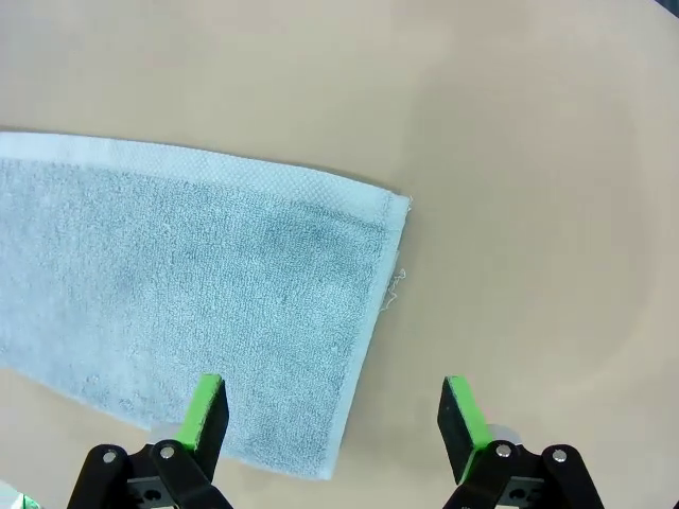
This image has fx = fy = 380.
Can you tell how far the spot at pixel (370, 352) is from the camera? Estimated at 8.5 inches.
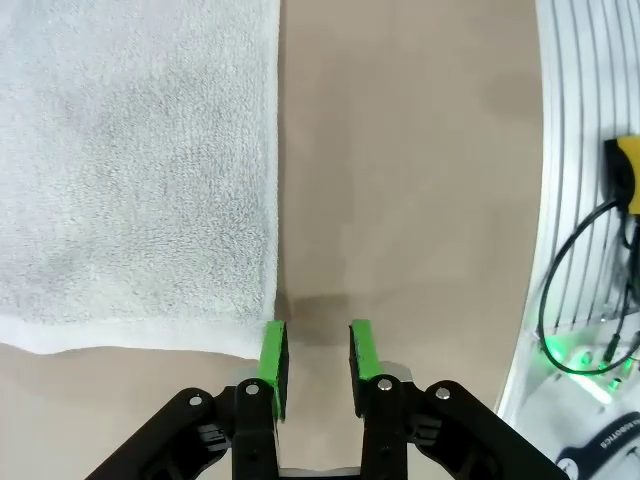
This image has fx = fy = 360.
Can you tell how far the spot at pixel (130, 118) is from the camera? Estimated at 5.3 inches.
